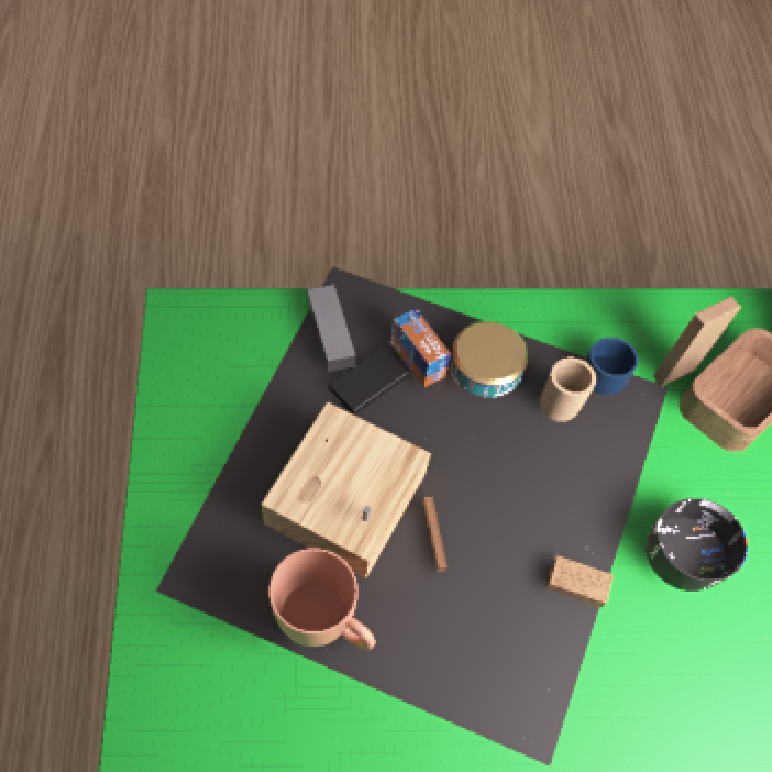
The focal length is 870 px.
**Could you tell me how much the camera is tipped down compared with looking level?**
59°

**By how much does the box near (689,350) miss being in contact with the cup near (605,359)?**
30 millimetres

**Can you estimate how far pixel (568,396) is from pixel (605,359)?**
116 millimetres

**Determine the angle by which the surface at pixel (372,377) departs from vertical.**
89°

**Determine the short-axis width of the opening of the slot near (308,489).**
17 millimetres

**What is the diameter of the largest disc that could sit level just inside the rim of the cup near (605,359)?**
48 millimetres

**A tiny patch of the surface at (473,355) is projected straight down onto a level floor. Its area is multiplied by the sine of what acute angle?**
89°

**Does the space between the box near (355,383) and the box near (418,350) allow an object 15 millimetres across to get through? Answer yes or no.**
no

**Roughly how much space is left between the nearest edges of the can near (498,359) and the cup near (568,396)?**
28 millimetres

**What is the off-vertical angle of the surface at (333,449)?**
89°

